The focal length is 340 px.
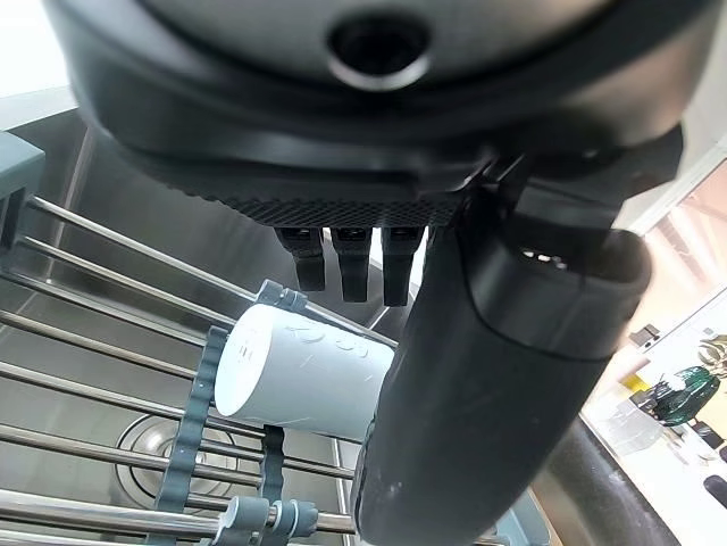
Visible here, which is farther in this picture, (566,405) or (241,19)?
(566,405)

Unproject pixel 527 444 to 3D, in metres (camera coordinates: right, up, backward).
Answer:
(0.028, -0.030, -0.066)

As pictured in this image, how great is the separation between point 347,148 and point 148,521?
0.141 m

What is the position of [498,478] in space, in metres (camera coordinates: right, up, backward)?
(0.025, -0.039, -0.072)

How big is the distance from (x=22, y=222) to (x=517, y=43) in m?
0.307

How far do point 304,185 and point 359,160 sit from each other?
12 millimetres

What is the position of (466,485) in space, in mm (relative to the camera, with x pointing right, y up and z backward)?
(19, -43, -74)

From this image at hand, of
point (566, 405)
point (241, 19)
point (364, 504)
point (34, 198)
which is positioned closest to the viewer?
point (241, 19)

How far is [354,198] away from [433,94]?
2.3 centimetres

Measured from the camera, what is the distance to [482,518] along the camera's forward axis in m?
0.078

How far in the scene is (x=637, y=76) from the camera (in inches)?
1.69

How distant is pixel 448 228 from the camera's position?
0.235 feet

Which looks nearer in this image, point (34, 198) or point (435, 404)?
point (435, 404)

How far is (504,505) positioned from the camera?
76 millimetres

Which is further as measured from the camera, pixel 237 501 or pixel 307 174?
pixel 237 501

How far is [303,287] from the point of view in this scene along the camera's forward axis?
0.172 meters

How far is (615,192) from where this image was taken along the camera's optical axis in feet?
0.179

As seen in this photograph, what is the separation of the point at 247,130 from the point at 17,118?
0.289 metres

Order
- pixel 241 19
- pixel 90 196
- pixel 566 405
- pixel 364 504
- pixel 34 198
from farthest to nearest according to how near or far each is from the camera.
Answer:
pixel 90 196 > pixel 34 198 > pixel 364 504 > pixel 566 405 > pixel 241 19

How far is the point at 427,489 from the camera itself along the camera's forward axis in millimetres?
79

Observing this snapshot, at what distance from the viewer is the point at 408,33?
0.135 ft

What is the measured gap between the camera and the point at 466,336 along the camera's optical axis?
2.38 inches

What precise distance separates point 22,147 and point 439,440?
11.12 inches
